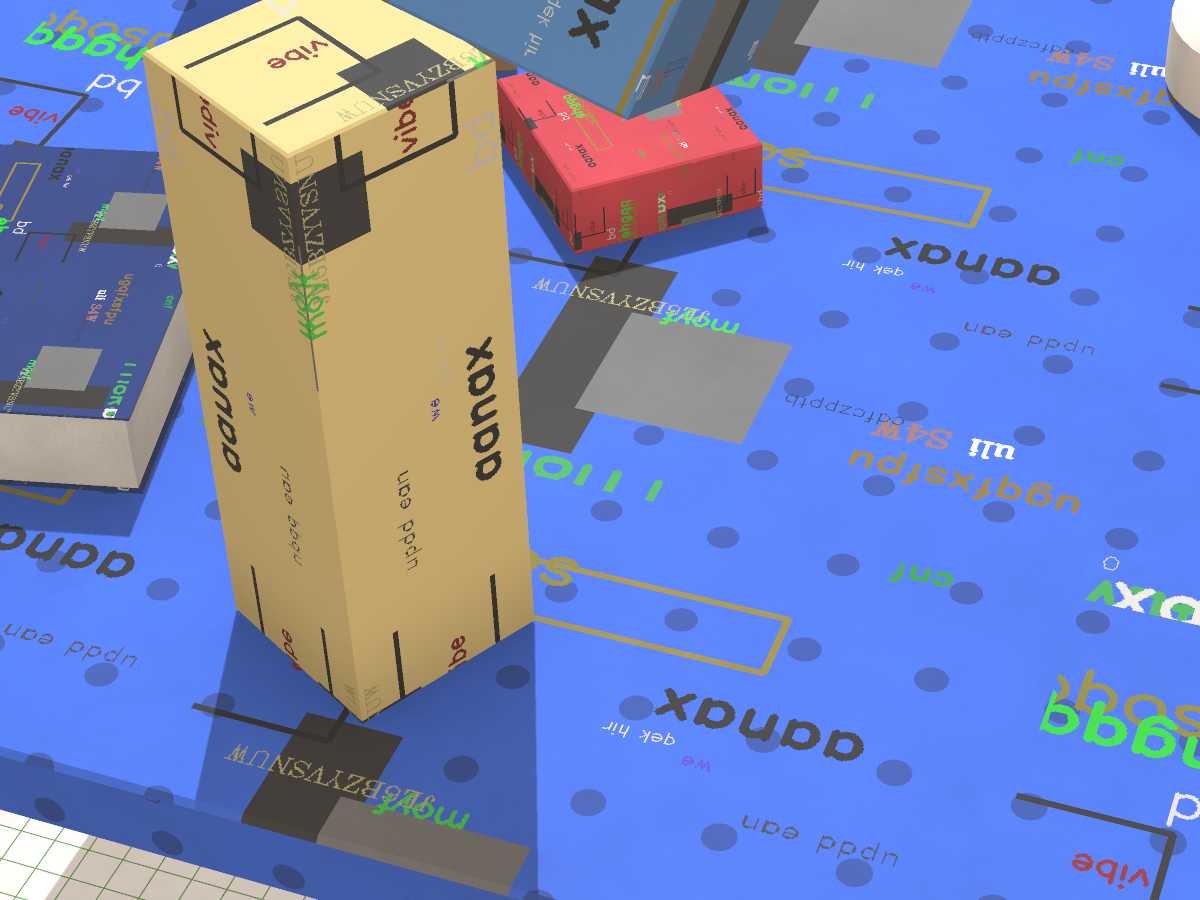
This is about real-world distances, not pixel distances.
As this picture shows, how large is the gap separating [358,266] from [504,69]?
38.7 cm

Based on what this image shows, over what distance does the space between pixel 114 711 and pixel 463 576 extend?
0.116 meters

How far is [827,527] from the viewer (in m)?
0.875

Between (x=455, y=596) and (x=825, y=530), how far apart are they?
0.133 metres

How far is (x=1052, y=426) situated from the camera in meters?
0.910

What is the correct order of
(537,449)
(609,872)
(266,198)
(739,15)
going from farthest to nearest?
(537,449), (609,872), (266,198), (739,15)

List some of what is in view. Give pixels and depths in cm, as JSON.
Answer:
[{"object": "box", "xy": [351, 333], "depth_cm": 72.7}]

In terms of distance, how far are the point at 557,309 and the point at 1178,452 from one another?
226 millimetres

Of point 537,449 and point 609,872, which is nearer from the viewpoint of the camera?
point 609,872

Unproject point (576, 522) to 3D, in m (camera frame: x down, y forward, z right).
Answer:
(0.024, 0.881, -0.008)

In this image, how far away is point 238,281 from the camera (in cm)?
73.9

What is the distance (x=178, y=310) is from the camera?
0.935 m

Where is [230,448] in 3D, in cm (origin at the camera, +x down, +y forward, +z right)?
(0.0, 79.8, -10.9)

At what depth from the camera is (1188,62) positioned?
3.390 ft

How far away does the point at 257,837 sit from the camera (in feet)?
2.595

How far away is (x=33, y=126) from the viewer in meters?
1.071

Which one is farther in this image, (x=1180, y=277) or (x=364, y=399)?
(x=1180, y=277)

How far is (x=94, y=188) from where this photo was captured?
97.9 cm
